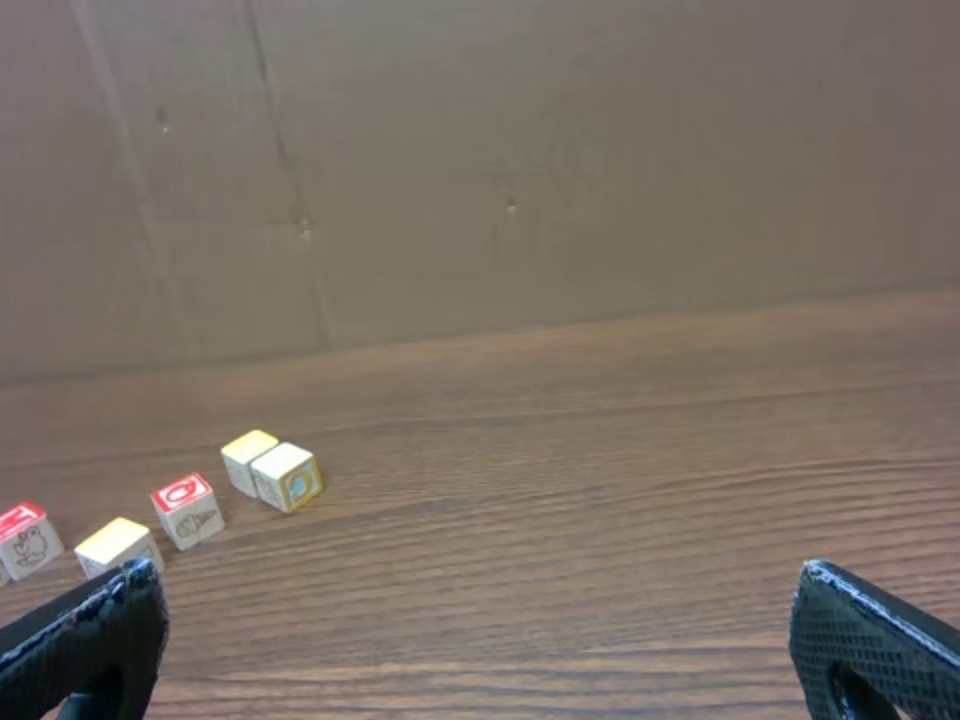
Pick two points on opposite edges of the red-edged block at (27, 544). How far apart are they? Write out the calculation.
Real size ≈ 4.0 cm
Opposite edges: (6, 512), (41, 565)
Size in the image = √((41 - 6)² + (565 - 512)²) = 64 px
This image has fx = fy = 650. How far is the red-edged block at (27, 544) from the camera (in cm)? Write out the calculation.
Distance from the camera = focal length × real size / size in the image = 650 × 4.0 / 64 = 40.6 cm
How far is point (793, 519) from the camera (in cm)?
35.3
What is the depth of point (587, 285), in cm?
61.8
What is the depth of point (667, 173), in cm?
57.3
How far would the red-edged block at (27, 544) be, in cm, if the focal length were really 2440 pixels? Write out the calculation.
Distance from the camera = focal length × real size / size in the image = 2440 × 4.0 / 64 = 152.5 cm
